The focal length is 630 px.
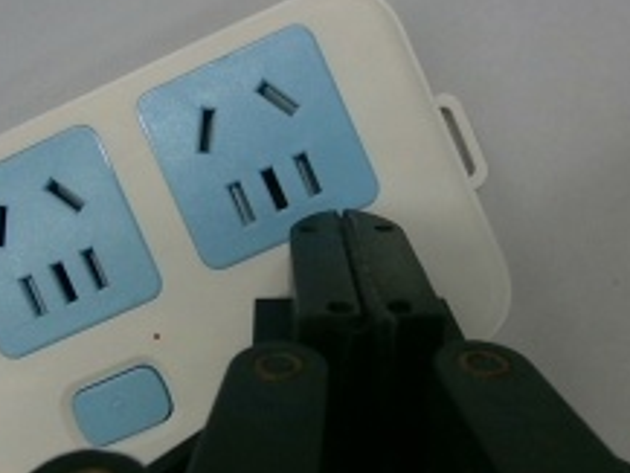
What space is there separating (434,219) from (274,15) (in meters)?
0.046

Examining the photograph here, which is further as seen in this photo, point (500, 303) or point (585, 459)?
point (500, 303)

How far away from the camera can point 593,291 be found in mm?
141

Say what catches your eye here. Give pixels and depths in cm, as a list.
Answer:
- white power strip [111,251]: 11.3 cm
- end socket [256,140]: 11.1 cm

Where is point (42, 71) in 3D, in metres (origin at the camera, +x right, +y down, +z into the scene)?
(-0.063, -0.038, 0.141)

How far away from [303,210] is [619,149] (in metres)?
0.075

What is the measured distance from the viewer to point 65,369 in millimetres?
115

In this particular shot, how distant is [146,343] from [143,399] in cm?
1.0

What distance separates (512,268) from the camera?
141mm

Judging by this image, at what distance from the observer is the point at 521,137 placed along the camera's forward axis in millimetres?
139

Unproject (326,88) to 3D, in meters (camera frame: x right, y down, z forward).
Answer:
(0.002, -0.026, 0.110)

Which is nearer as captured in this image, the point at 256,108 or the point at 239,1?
the point at 256,108

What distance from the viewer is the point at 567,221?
14.0cm

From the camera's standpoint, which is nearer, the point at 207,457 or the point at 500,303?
the point at 207,457

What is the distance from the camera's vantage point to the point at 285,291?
0.113 meters

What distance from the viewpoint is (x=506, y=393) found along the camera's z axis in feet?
0.221

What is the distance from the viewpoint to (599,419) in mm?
143
